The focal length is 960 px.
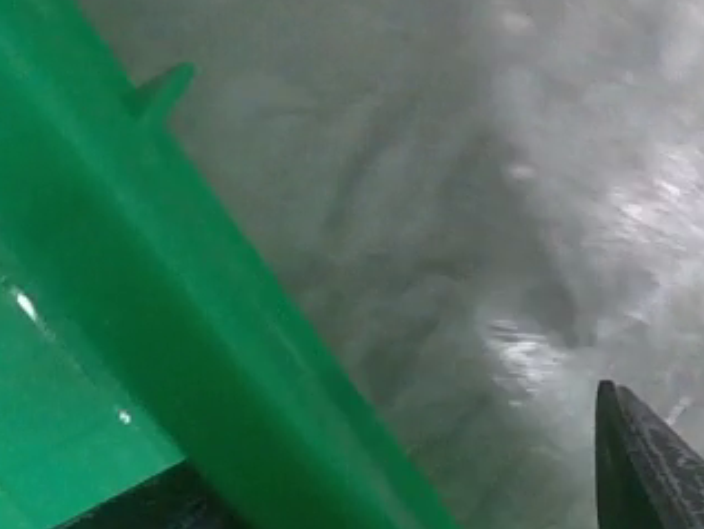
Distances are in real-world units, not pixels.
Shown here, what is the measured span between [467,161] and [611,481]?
0.170ft

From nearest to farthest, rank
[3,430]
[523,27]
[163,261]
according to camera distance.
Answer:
[163,261]
[523,27]
[3,430]

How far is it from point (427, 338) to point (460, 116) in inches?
1.48

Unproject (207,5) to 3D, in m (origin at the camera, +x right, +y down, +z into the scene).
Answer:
(-0.019, -0.035, 0.136)

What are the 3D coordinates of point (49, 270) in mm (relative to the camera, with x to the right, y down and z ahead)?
(-26, 1, 88)

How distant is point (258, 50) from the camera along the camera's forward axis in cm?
13.8

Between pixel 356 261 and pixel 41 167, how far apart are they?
0.07m

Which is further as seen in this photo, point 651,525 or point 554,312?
point 554,312

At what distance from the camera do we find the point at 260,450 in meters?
0.10

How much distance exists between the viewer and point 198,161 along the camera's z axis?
145 mm

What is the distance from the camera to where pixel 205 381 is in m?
0.09

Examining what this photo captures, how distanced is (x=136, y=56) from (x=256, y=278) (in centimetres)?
3.7

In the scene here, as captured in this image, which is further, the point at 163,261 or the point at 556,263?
the point at 556,263

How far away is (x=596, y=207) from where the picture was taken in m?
0.15

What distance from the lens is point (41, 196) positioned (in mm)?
85

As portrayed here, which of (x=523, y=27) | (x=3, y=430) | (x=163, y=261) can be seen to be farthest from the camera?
(x=3, y=430)

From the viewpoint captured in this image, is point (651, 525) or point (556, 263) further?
point (556, 263)

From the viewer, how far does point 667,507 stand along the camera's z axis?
9.0cm

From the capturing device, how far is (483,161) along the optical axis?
0.14 m

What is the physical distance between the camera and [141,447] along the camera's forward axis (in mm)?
162

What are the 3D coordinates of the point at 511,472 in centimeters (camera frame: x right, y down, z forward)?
(2.9, 3.7, 16.8)

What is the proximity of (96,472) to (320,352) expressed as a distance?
0.04m

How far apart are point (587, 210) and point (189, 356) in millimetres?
78
